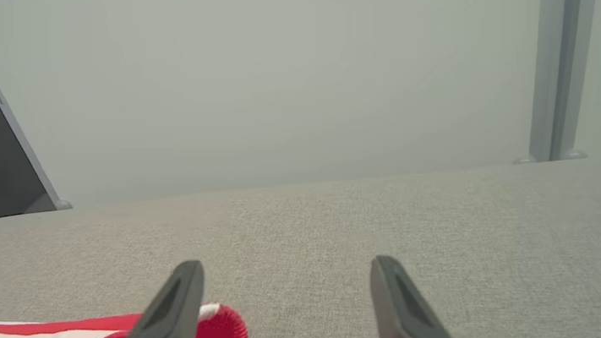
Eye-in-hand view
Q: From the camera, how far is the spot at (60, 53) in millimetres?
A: Roughly 713 mm
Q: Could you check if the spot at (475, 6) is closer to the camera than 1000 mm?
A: Yes
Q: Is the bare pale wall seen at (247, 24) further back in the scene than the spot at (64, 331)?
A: Yes
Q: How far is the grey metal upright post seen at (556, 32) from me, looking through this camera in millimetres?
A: Roughly 585 mm
